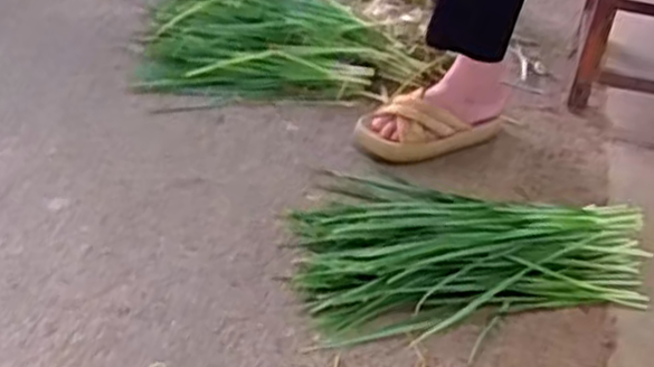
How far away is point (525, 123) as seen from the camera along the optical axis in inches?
55.62

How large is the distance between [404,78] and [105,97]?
51.9cm

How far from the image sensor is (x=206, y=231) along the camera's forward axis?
115.8cm

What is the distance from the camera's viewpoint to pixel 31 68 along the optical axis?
1.450 m

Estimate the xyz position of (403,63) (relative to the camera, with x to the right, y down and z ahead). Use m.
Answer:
(0.136, -0.215, 1.476)

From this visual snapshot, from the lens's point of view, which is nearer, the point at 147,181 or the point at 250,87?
the point at 147,181

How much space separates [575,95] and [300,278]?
2.112 feet

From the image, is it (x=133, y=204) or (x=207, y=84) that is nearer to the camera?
(x=133, y=204)

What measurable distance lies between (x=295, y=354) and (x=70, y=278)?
311mm

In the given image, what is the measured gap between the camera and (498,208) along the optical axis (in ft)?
3.886

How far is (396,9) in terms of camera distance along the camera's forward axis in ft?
5.428

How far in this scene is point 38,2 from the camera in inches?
62.98

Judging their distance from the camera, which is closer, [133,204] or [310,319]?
[310,319]

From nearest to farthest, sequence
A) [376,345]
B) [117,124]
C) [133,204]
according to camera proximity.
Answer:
[376,345] → [133,204] → [117,124]

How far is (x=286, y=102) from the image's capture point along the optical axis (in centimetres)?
139.8

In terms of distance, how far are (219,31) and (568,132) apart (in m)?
0.650

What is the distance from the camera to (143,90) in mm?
1406

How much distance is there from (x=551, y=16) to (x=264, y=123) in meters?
0.717

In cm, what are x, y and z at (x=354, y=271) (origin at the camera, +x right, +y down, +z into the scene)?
(3.7, 11.7, 108.7)

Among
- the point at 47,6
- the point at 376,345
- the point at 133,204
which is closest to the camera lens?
the point at 376,345

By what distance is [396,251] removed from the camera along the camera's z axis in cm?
109.7

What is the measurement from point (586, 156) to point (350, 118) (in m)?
0.404

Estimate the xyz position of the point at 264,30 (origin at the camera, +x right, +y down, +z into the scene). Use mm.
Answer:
(-113, -275, 1492)
